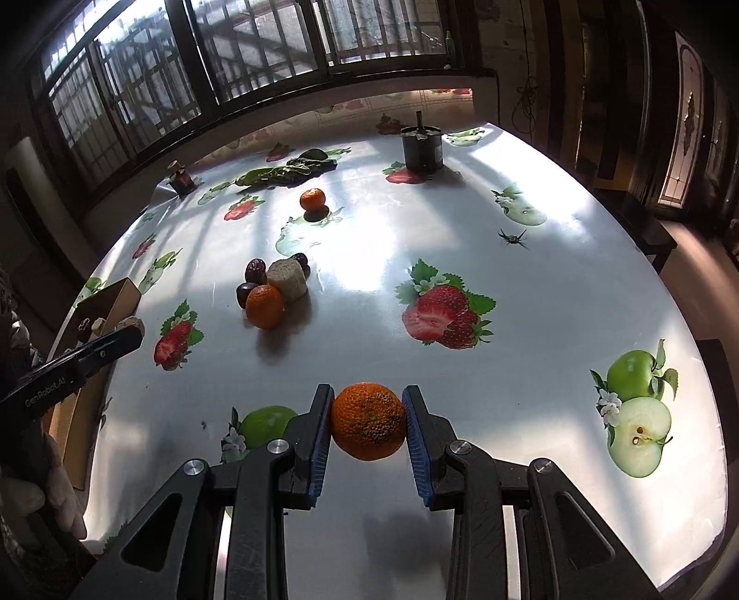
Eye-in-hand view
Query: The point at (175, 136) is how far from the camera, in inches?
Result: Maybe 41.3 in.
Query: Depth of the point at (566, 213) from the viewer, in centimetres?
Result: It's roughly 22.7 cm from the lens.
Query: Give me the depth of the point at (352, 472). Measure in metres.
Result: That's 0.149 m.
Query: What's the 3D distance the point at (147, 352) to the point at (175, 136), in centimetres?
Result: Roughly 153.1 cm.
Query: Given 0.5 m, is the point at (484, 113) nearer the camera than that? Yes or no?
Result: No
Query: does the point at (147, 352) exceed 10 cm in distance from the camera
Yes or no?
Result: Yes
